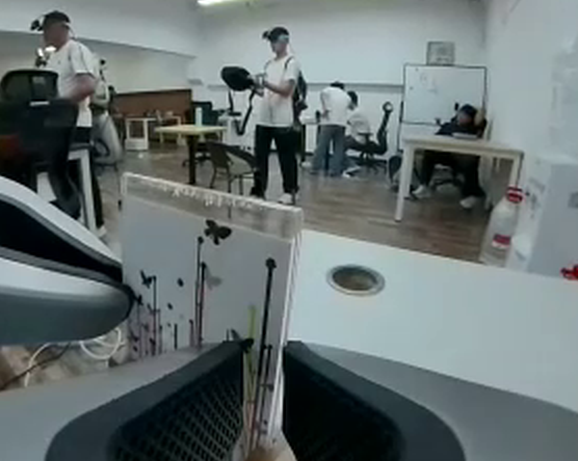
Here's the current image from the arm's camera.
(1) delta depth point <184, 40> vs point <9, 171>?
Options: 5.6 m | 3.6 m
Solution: 3.6 m
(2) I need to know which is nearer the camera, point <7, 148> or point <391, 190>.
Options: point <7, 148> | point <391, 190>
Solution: point <7, 148>
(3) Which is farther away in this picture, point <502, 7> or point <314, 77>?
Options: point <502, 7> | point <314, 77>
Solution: point <314, 77>
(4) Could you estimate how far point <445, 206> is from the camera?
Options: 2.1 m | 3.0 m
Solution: 3.0 m
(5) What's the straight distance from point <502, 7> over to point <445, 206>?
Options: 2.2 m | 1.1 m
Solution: 2.2 m
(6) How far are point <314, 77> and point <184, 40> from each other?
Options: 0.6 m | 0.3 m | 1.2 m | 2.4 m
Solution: 2.4 m
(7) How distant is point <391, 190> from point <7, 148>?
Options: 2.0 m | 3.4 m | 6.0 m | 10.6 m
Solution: 3.4 m
